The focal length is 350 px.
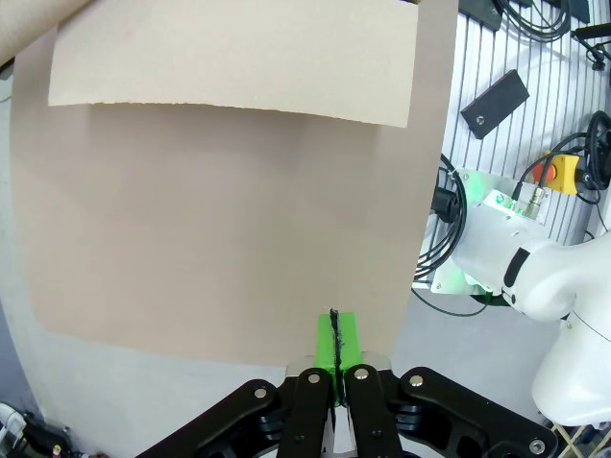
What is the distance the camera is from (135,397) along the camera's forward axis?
150.6cm

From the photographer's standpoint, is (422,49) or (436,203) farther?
(436,203)

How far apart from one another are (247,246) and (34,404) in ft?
7.499

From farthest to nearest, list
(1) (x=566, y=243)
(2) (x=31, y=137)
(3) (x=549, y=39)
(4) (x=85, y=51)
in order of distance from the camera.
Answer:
(1) (x=566, y=243)
(3) (x=549, y=39)
(2) (x=31, y=137)
(4) (x=85, y=51)

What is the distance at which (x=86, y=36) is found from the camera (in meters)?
0.239

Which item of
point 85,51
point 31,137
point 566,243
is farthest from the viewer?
point 566,243

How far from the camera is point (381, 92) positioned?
0.942 feet

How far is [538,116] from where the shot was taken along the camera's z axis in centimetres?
54.7

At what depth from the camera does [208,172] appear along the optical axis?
15.63 inches

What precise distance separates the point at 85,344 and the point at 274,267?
4.919ft

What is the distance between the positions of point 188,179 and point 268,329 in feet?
0.753

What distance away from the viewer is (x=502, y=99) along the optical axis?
51.8 centimetres

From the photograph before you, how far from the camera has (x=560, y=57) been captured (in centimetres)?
51.0

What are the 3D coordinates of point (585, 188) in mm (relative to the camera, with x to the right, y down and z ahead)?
(626, -93, 594)

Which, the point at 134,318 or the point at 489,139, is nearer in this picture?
the point at 134,318

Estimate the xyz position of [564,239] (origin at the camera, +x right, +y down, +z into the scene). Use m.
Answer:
(0.583, 0.022, 0.631)

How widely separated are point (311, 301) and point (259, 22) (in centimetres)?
34.4

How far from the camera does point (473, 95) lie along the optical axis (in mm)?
532

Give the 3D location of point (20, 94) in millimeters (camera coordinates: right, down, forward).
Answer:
(-392, -187, 336)

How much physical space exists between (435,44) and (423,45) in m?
0.018

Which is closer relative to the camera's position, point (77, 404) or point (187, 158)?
point (187, 158)

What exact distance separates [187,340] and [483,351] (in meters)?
1.374

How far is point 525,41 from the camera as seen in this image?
499 millimetres
